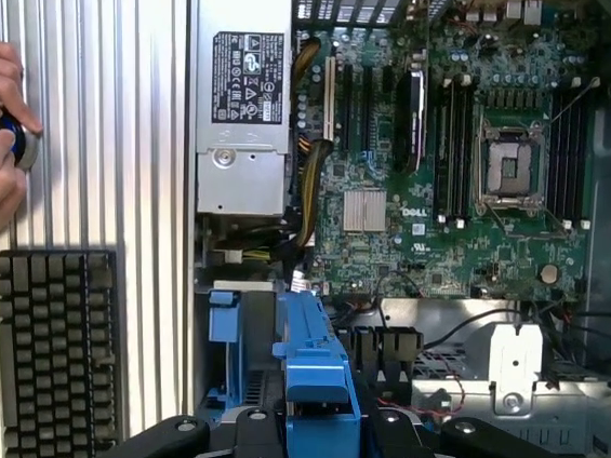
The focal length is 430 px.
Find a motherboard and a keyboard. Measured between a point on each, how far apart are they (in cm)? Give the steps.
Motherboard: pixel (456, 182), depth ≈ 44.6 cm
Keyboard: pixel (57, 298), depth ≈ 45.4 cm
Offset in the image plane ≈ 44.2 cm
Depth offset = 45.4 - 44.6 = 0.8 cm
Distance = sqrt(offset in the image plane^2 + depth offset^2) = sqrt(44.2^2 + 0.8^2) = 44.2 cm
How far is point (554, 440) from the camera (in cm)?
39.3
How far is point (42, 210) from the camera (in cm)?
47.7
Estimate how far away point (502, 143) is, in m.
0.453
